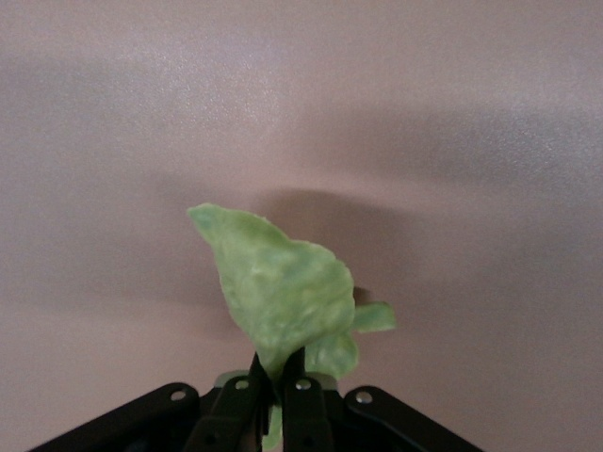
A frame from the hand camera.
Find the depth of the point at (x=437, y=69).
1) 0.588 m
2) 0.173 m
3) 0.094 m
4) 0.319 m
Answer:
2)
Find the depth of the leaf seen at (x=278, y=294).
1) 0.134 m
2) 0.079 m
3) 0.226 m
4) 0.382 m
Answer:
1)
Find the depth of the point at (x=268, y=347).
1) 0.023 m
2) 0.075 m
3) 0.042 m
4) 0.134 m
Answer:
4)
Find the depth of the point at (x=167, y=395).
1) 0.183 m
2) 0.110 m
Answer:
2)
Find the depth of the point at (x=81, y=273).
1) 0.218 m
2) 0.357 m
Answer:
1)
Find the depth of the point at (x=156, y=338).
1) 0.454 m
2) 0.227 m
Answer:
2)
